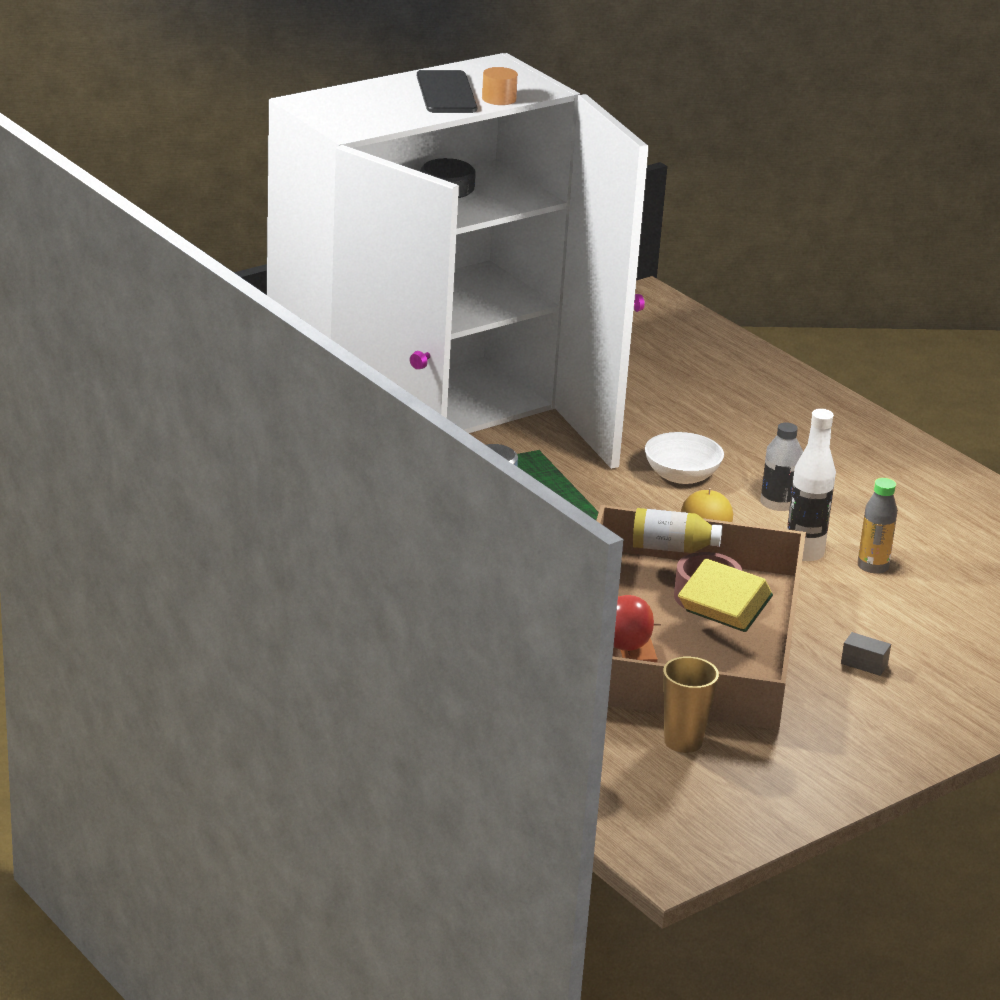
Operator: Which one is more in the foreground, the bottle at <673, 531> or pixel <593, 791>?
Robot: That would be pixel <593, 791>.
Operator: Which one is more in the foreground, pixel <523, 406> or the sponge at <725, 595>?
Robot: That would be the sponge at <725, 595>.
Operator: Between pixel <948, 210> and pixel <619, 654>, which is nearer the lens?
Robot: I'd say pixel <619, 654>.
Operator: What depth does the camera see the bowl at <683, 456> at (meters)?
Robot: Maybe 4.08 m.
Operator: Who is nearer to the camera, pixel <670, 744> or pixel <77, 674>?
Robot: Pixel <670, 744>, I think.
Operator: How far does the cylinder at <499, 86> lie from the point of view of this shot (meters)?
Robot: It's 3.87 m away.
